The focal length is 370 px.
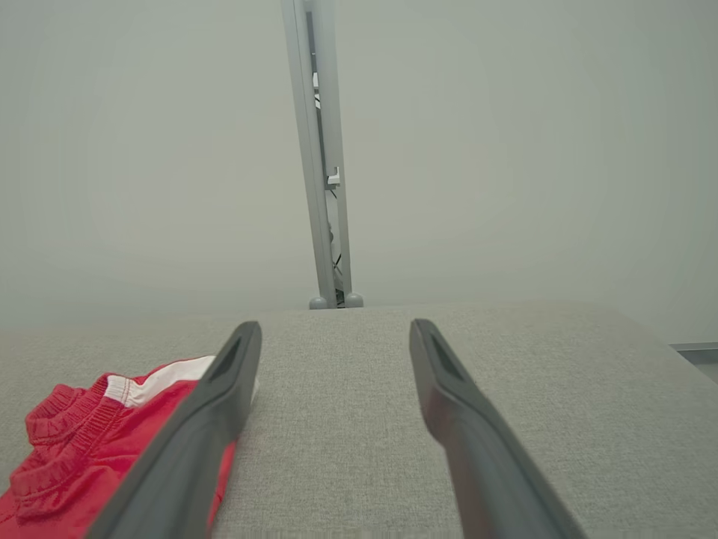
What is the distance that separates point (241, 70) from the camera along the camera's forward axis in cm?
62.6

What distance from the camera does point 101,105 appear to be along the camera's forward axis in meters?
0.634

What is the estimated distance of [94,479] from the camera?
21.1 centimetres

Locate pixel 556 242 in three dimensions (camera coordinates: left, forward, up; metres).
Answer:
(-0.384, 0.756, 0.050)

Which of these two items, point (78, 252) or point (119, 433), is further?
point (78, 252)

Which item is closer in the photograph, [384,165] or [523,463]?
[523,463]

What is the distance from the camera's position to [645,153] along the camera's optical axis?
2.263ft

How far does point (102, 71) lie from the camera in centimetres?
61.3

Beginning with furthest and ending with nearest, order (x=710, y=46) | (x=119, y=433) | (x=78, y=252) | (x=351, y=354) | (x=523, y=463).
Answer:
1. (x=78, y=252)
2. (x=710, y=46)
3. (x=351, y=354)
4. (x=119, y=433)
5. (x=523, y=463)

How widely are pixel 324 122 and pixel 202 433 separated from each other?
66.7cm

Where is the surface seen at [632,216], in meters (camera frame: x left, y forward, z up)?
(-0.512, 0.734, 0.098)

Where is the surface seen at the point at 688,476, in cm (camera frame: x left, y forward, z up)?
(-22.4, 24.7, -14.0)

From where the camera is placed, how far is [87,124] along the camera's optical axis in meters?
0.643

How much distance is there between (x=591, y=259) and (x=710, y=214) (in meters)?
0.222

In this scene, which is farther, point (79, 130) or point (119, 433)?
point (79, 130)

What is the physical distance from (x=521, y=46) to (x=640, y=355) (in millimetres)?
501

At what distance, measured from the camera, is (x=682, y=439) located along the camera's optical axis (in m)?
0.276

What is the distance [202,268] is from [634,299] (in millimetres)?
912

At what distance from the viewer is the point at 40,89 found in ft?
2.023

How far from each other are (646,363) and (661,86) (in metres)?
0.526

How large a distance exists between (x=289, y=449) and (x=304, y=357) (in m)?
0.121

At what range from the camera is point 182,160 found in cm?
67.7

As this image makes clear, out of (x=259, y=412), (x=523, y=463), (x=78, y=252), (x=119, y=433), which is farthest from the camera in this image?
(x=78, y=252)
